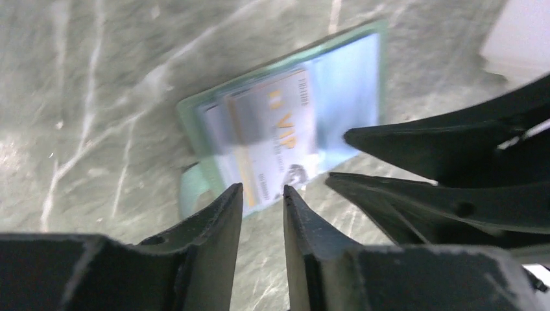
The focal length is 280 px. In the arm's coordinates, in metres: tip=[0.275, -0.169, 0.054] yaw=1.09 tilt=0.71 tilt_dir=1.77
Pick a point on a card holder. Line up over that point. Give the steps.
Card holder: pixel (340, 65)
Where the gripper would land: (226, 157)
Offset right in the picture ≈ 0.090 m
Offset up in the picture ≈ 0.052 m
Picture right, in the arm's axes = (cos(yaw), sin(yaw)) = (cos(1.09), sin(1.09)) = (0.462, 0.887)
Picture up, in the arm's axes = (-sin(yaw), cos(yaw)) = (-0.887, 0.462)
Move = offset right × picture right + offset up × picture up = 0.090 × (0.462, 0.887) + 0.052 × (-0.887, 0.462) = (-0.005, 0.104) m
Target = tip + move = (0.275, -0.169) + (-0.005, 0.104) = (0.270, -0.065) m
Length of the move = √((-0.005)² + 0.104²) = 0.104 m
Lined up to begin with (within 0.02 m)? 0.104 ≥ 0.02, so no
